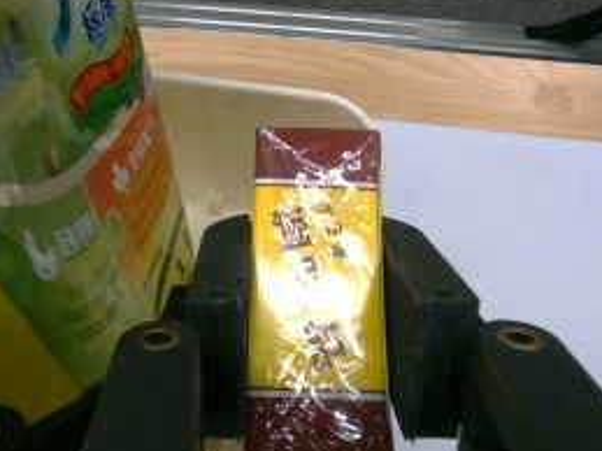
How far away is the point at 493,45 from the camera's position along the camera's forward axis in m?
1.113

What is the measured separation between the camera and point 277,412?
8.7 cm

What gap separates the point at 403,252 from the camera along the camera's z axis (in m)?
0.093

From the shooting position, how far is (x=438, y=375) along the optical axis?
0.257 feet

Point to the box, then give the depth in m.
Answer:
[314, 301], 0.093 m

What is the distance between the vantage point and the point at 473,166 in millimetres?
278

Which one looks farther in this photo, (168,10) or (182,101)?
(168,10)

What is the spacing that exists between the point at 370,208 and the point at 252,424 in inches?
1.79

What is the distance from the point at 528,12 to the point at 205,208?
1.156 meters

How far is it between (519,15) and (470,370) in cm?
126.6

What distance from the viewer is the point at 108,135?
10.3 centimetres

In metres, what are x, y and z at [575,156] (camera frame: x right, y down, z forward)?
(0.148, -0.037, 0.284)

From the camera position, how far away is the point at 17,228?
0.081 m

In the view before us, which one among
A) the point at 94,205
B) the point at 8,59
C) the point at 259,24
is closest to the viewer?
the point at 8,59

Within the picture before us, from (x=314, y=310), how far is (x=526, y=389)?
0.038m

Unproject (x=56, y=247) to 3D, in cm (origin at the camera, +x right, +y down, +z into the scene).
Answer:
(-4.4, 0.4, 8.8)

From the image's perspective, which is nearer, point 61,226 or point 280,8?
point 61,226

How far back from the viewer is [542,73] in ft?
1.094
